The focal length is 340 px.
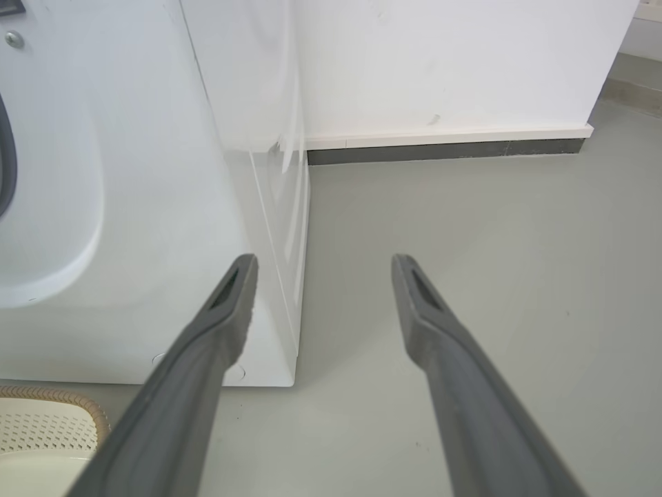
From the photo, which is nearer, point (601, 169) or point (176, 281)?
point (176, 281)

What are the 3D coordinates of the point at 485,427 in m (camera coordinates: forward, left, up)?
(0.062, -0.028, -0.032)

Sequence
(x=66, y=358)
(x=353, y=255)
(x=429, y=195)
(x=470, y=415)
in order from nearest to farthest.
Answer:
(x=470, y=415)
(x=66, y=358)
(x=353, y=255)
(x=429, y=195)

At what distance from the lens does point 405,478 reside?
0.409m

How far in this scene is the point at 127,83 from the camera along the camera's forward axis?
0.168 metres

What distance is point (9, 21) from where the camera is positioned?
0.161 metres

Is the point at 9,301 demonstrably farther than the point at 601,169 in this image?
No

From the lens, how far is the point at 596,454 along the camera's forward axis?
16.30 inches

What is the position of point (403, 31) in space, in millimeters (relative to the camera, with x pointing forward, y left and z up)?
(664, -144, 430)

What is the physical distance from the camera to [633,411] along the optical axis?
0.444 m

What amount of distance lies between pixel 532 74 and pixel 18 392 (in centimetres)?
99.7

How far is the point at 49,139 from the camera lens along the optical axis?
21.1 centimetres

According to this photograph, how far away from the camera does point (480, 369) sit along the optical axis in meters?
0.071

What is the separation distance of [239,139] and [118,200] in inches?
3.64

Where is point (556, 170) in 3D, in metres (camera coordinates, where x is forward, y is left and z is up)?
(0.810, -0.534, 0.186)

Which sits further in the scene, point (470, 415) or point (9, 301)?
point (9, 301)

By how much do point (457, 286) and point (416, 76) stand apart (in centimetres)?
45.6

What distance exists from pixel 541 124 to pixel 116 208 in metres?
0.898

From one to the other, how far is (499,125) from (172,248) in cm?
80.6

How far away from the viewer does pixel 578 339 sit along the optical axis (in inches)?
20.44

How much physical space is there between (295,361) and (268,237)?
227 mm

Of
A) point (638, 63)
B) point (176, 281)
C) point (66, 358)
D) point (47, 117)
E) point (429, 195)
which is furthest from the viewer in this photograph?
point (638, 63)

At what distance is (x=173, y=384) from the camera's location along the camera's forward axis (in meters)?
0.067
